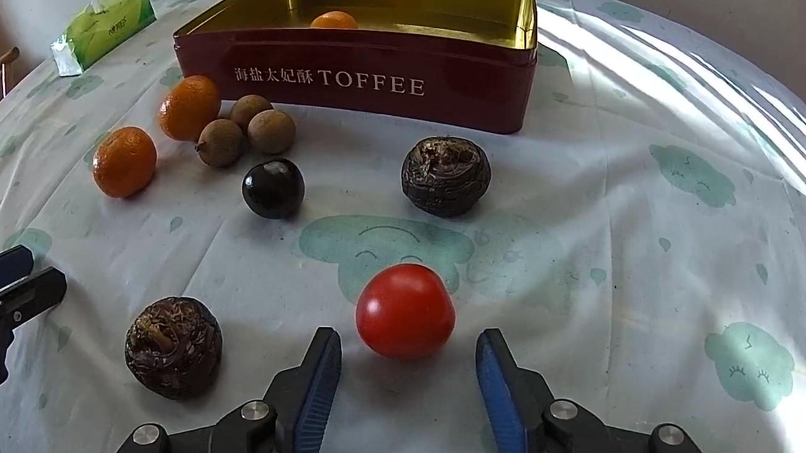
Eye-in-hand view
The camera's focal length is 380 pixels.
How wide is the red tomato near (404,311) from the gripper's point of view, in cm?
About 3.0 cm

Range to the dark wrinkled fruit near (175,338), in cm?
About 10.5 cm

closest to cam between the red tomato near (404,311) and the orange near (124,163)?
The red tomato

